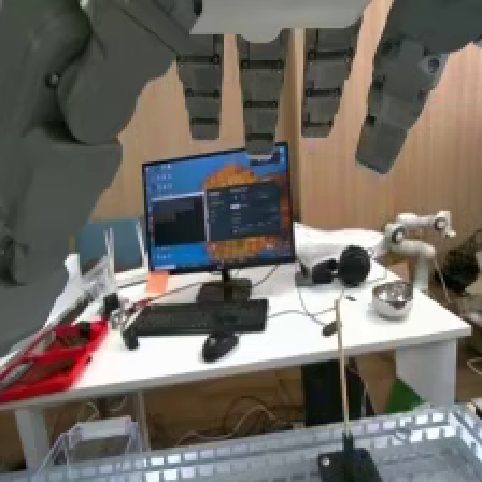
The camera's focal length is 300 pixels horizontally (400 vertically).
How long is the monitor @ (229, 209) physically (centimetres)? Just the number.
=> 53.7
Which is at a greater distance from the camera, the metal bowl @ (394, 300) or the monitor @ (229, 209)?
=> monitor
How far do you reckon the metal bowl @ (394, 300) is from the monitor @ (229, 209) (centimetres)? Just the number.
=> 58.0
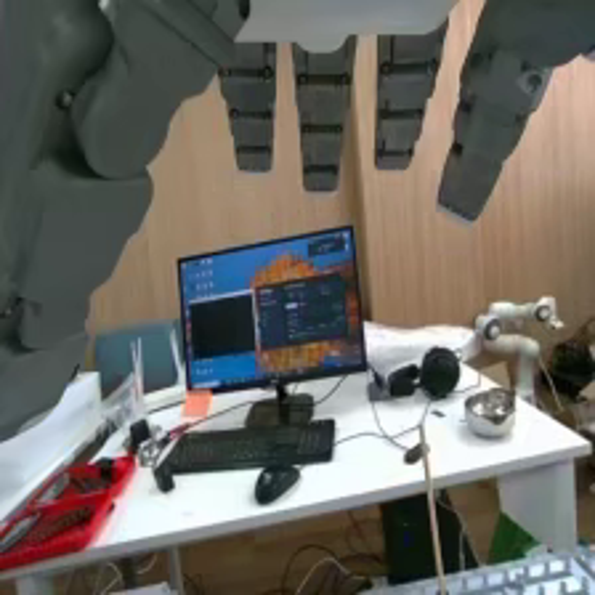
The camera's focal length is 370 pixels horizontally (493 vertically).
Which is at a greater distance from the camera, the monitor @ (280, 312) or the metal bowl @ (490, 413)?
=> monitor
How far do you reckon the metal bowl @ (490, 413) is from the monitor @ (280, 312) (centimetres)? Just the number.
=> 58.3
